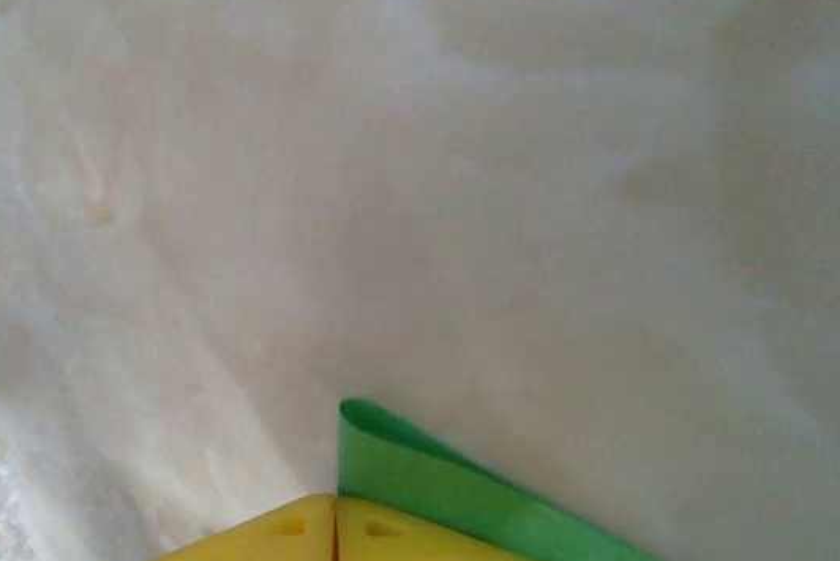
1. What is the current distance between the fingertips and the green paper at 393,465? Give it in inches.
About 0.7 inches.
